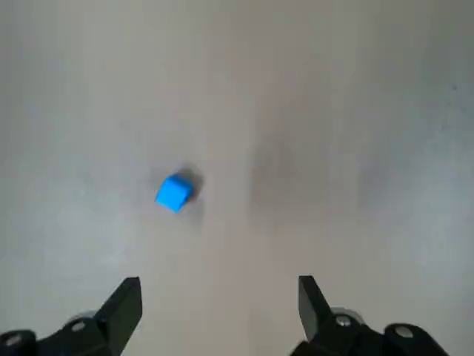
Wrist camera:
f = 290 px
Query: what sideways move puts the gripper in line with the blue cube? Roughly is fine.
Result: 4 centimetres to the left
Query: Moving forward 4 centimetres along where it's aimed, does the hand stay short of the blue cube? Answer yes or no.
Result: yes
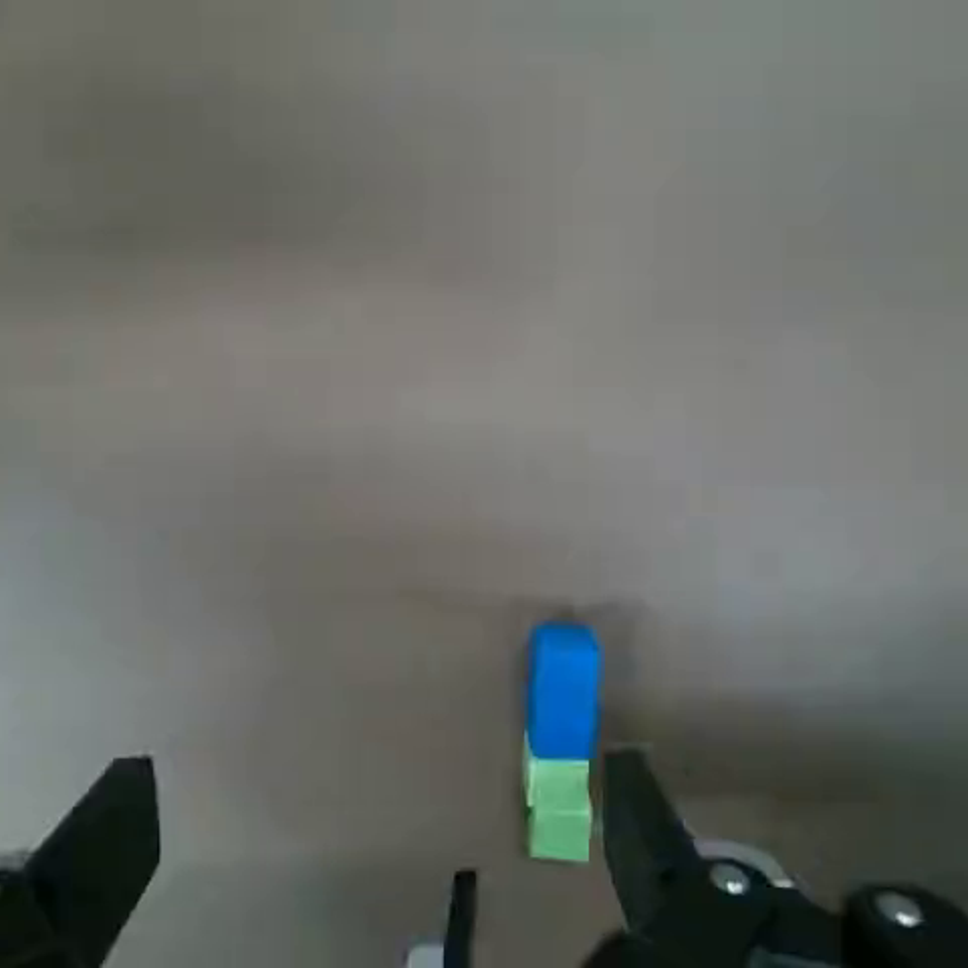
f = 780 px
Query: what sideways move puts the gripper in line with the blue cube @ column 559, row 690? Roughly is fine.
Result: 5 centimetres to the right
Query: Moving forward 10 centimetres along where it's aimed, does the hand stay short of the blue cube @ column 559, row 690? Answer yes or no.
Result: no
